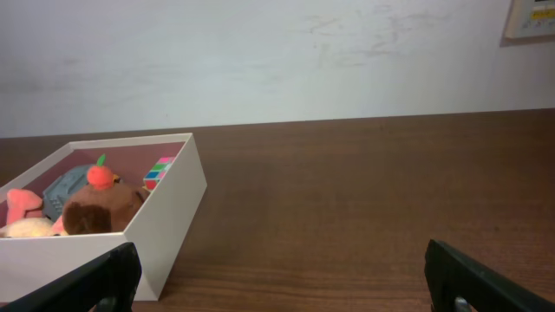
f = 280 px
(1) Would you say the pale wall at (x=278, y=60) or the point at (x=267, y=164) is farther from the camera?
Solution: the pale wall at (x=278, y=60)
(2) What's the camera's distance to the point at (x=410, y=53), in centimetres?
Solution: 53.1 cm
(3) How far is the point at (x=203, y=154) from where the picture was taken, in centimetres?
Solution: 53.3 cm
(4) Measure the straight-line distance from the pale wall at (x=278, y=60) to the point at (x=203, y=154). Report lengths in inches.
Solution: 9.5 in
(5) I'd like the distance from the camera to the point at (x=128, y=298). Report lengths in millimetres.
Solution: 89 mm
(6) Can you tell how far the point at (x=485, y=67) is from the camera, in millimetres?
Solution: 527 mm
